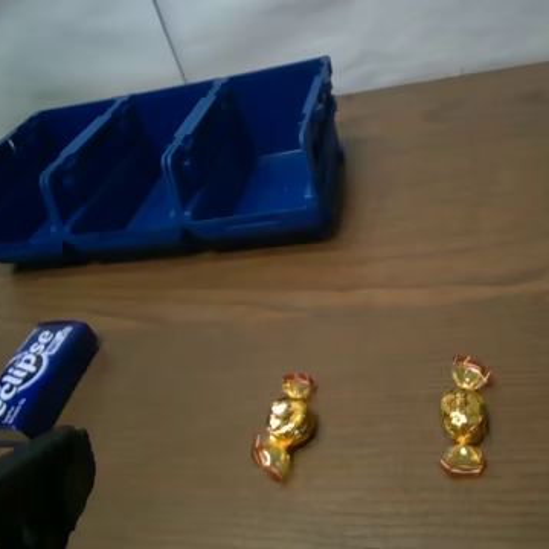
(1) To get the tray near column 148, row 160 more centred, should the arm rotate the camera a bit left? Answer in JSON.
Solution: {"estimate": "yes"}
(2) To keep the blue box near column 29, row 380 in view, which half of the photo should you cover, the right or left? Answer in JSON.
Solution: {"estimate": "right"}
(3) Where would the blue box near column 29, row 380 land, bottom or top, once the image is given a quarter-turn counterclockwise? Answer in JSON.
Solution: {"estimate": "bottom"}
